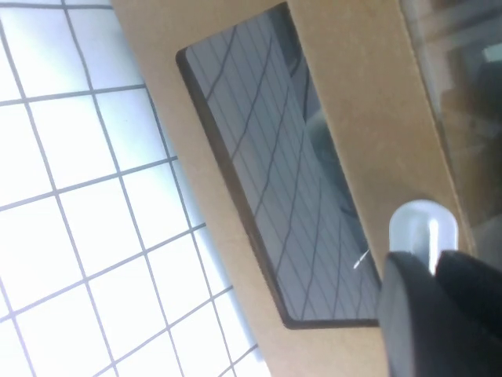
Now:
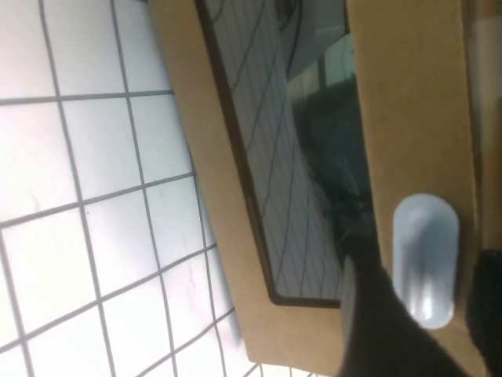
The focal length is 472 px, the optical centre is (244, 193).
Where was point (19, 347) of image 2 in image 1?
out of view
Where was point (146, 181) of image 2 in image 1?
[145, 247]
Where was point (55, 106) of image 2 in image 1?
[52, 200]
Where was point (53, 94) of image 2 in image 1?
[50, 190]
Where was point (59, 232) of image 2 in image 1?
[68, 309]
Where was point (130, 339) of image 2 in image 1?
out of view
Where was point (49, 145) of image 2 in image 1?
[50, 235]
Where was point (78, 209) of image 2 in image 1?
[83, 285]
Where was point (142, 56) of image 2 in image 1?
[128, 138]
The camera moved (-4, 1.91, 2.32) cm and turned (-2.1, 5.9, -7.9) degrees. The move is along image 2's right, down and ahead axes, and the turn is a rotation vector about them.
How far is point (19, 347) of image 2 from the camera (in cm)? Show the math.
Same point in image 1: out of view, so can't triangulate
Depth ~ 19.9 cm
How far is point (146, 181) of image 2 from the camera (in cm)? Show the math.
Same point in image 1: (145, 247)
Lens distortion: small
With the camera's turn undone = (145, 247) rotated by (2.1, -5.9, 7.9) degrees = (88, 213)
Parallax in x = 88 - 146 = -58 px
Pixels from centre = 88 - 244 = -156 px
Depth = (focal length * move right - pixels from centre * move ahead) / parallax = (472 * (-4) - (-156) * 2.32) / (-58) = (-1888 - (-361.92)) / (-58) = -1526.08 / (-58) = 26.3 cm
